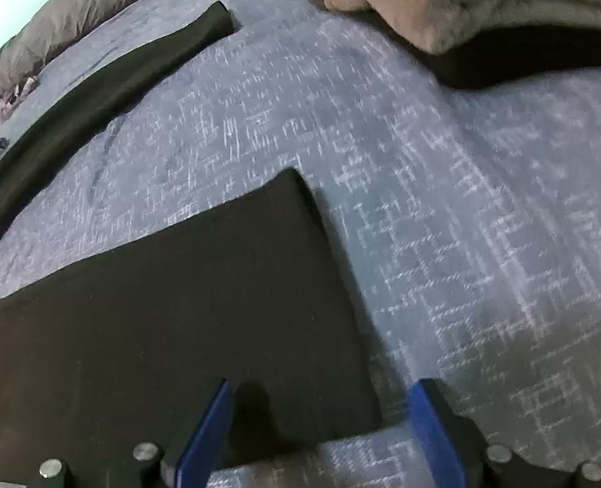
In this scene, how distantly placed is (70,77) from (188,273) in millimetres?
623

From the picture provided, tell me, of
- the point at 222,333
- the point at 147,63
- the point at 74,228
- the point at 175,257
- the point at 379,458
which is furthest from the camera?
the point at 147,63

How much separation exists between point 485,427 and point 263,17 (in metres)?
0.412

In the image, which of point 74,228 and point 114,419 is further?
point 74,228

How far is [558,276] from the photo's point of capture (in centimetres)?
10.5

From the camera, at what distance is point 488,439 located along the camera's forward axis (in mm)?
87

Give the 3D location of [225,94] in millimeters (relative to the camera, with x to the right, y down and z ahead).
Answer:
(-61, -121, 253)

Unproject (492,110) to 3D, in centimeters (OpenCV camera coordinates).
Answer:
(10.2, -7.8, 15.7)

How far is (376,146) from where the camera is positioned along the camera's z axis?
0.168 m

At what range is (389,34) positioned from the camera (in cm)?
21.3

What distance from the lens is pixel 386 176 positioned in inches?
6.14

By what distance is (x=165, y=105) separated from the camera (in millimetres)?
289

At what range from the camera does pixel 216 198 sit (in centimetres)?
19.2

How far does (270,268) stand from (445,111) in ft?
0.406

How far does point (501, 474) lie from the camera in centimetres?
5.5

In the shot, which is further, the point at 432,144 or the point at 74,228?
the point at 74,228

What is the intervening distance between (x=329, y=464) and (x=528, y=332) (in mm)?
86

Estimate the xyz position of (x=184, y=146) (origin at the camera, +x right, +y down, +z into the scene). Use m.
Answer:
(-0.085, -0.073, 0.236)

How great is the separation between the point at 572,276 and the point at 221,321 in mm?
148

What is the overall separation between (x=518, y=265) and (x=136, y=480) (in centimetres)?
14.2

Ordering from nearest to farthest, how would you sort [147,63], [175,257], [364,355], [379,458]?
[379,458]
[364,355]
[175,257]
[147,63]

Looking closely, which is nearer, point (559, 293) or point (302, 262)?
point (559, 293)

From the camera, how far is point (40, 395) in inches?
6.29
